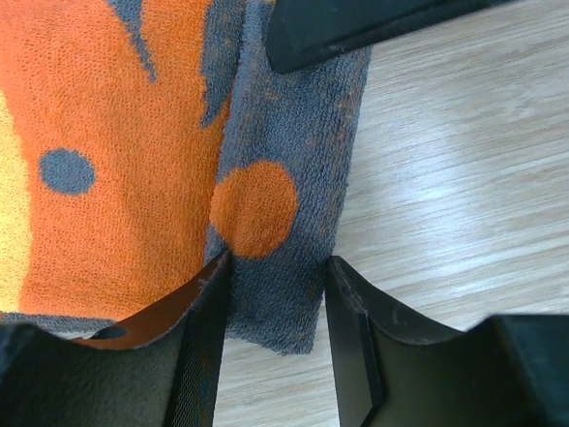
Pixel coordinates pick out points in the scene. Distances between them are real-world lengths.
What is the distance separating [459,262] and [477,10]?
0.373 feet

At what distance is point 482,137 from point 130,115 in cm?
13.6

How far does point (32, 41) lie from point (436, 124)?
0.151 meters

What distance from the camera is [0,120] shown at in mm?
139

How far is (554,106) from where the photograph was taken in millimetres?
147

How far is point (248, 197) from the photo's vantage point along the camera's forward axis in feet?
0.464

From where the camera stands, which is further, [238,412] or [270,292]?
[238,412]

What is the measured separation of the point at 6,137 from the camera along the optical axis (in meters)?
0.140

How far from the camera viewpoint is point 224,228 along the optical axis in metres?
0.144

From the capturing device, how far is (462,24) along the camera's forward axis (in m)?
0.142

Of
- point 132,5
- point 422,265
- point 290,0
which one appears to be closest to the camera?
point 290,0

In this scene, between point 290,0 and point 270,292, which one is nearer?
point 290,0

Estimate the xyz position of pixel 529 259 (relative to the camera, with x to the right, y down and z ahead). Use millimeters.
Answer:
(104, 20, 158)

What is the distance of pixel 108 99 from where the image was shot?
0.139 meters

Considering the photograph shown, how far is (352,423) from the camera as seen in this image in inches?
3.95

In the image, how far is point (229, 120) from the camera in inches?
5.50

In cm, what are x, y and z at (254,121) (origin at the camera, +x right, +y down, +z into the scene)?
(-1.1, -3.3, 13.8)

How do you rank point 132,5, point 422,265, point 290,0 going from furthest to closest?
point 422,265 → point 132,5 → point 290,0

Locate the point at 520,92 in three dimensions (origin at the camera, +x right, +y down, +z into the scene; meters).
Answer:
(0.092, -0.047, 0.146)

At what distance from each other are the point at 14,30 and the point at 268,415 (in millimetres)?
182

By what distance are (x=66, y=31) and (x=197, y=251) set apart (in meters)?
0.091

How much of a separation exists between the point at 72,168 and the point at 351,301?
114 millimetres
